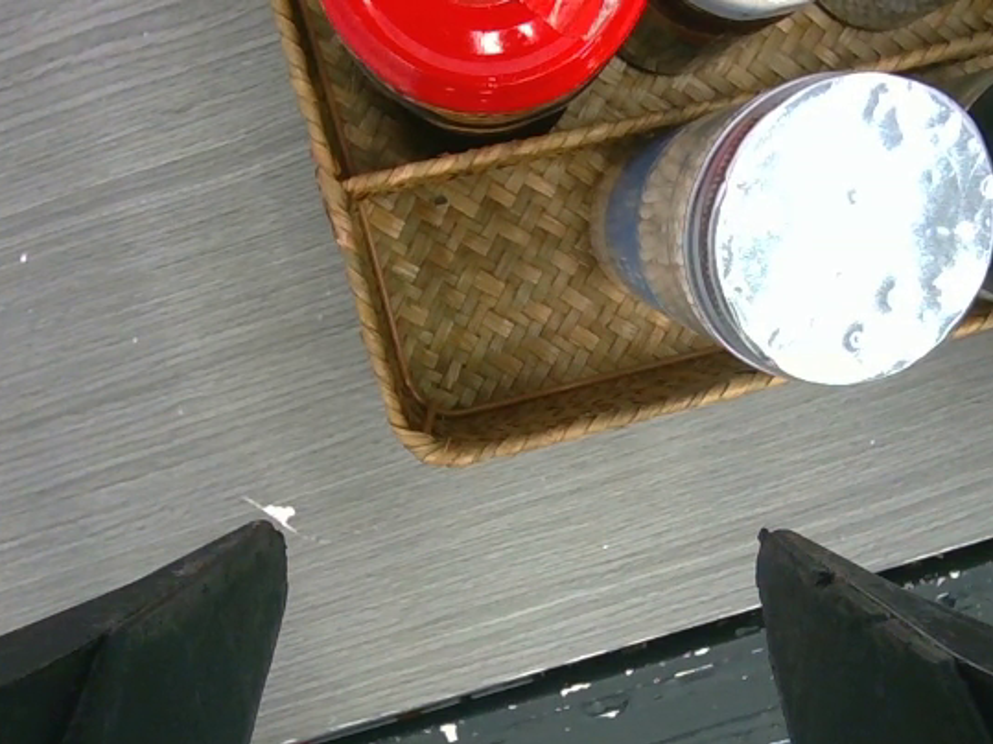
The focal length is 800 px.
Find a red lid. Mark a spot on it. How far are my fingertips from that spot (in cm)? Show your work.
Where the fingertips would meet: pixel (518, 542), depth ≈ 14.9 cm
Red lid: pixel (476, 56), depth ≈ 14.5 cm
Forward = object depth − fingertip depth = 14.5 − 14.9 = -0.4 cm
Right of the fingertips ≈ -0.8 cm
Down from the fingertips ≈ -8.9 cm
Straight-line distance = √(forward² + right² + down²) = √((-0.4)² + (-0.8)² + (-8.9)²) = 8.9 cm
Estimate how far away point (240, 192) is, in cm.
27.8
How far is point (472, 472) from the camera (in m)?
0.311
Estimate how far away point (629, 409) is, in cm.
24.8
